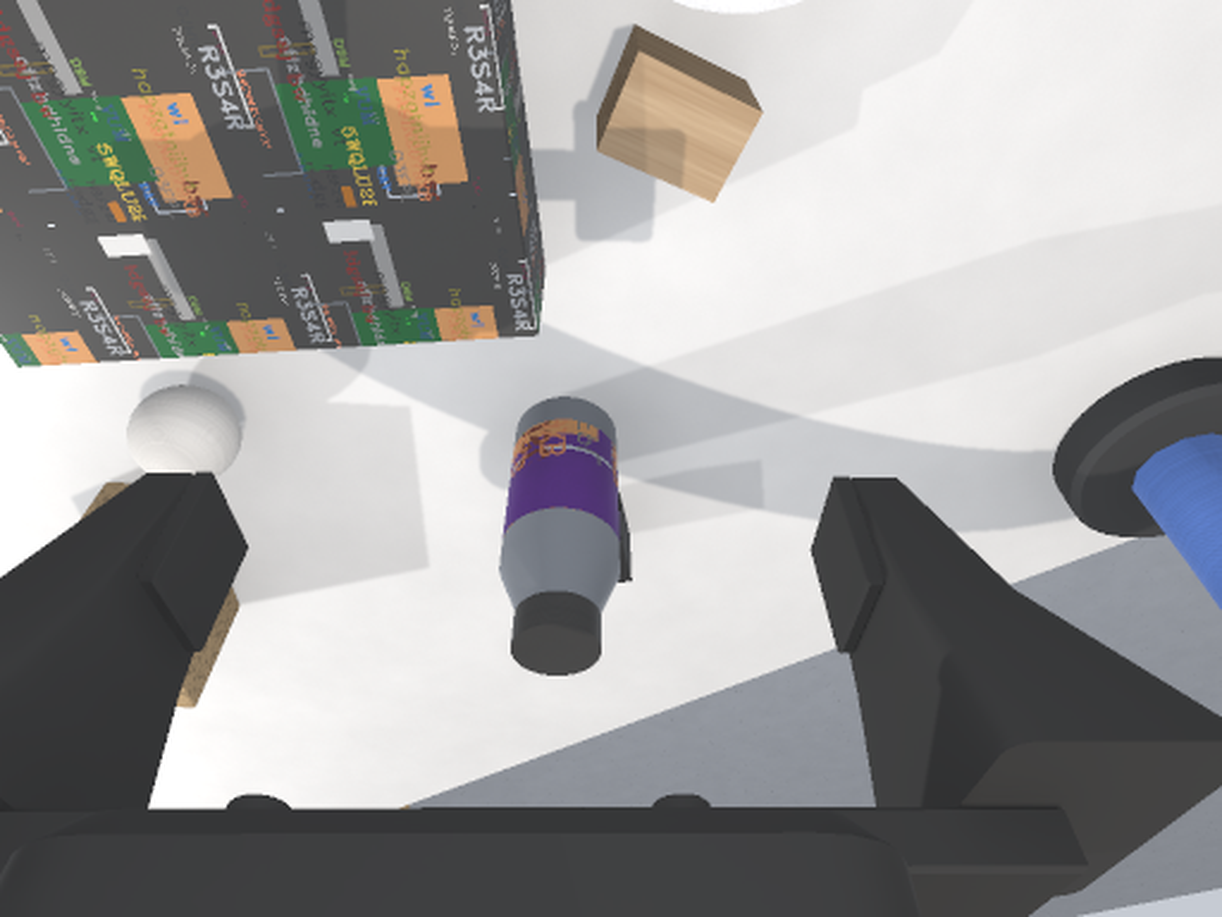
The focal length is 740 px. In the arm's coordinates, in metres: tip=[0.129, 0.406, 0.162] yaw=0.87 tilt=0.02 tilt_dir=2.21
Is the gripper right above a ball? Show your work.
Ball: at (184, 431)
Going straight down, the gripper lands at: (565, 121)
Gap right in the picture ≈ -0.144 m
Gap up in the picture ≈ -0.102 m
Picture right, in the arm's axes = (cos(yaw), sin(yaw)) = (cos(0.87), sin(0.87)) = (0.645, 0.764)
Picture up, in the arm's axes = (-sin(yaw), cos(yaw)) = (-0.764, 0.645)
Move = gap right × picture right + gap up × picture up = -0.144 × (0.645, 0.764) + (-0.102) × (-0.764, 0.645) = (-0.015, -0.176) m
Target = tip + move = (0.129, 0.406) + (-0.015, -0.176) = (0.114, 0.230) m
Length of the move = √((-0.015)² + (-0.176)²) = 0.177 m
Lined up (within 0.02 m)? 0.177 ≥ 0.02, so no
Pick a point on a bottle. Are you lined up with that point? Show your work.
Bottle: at (562, 536)
Going straight down, the gripper lands at: (565, 121)
Gap right in the picture ≈ -0.002 m
Gap up in the picture ≈ -0.111 m
Picture right, in the arm's axes = (cos(yaw), sin(yaw)) = (cos(0.87), sin(0.87)) = (0.645, 0.764)
Picture up, in the arm's axes = (-sin(yaw), cos(yaw)) = (-0.764, 0.645)
Move = gap right × picture right + gap up × picture up = -0.002 × (0.645, 0.764) + (-0.111) × (-0.764, 0.645) = (0.084, -0.073) m
Target = tip + move = (0.129, 0.406) + (0.084, -0.073) = (0.213, 0.333) m
Length of the move = √(0.084² + (-0.073)²) = 0.111 m
Lined up (within 0.02 m)? 0.111 ≥ 0.02, so no
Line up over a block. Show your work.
Block: at (676, 115)
Going straight down, the gripper lands at: (565, 121)
Gap right in the picture ≈ 0.032 m
Gap up in the picture ≈ 0.011 m
Picture right, in the arm's axes = (cos(yaw), sin(yaw)) = (cos(0.87), sin(0.87)) = (0.645, 0.764)
Picture up, in the arm's axes = (-sin(yaw), cos(yaw)) = (-0.764, 0.645)
Move = gap right × picture right + gap up × picture up = 0.032 × (0.645, 0.764) + 0.011 × (-0.764, 0.645) = (0.012, 0.032) m
Target = tip + move = (0.129, 0.406) + (0.012, 0.032) = (0.141, 0.438) m
Length of the move = √(0.012² + 0.032²) = 0.034 m
Lined up to begin with (within 0.02 m)? 0.034 ≥ 0.02, so no
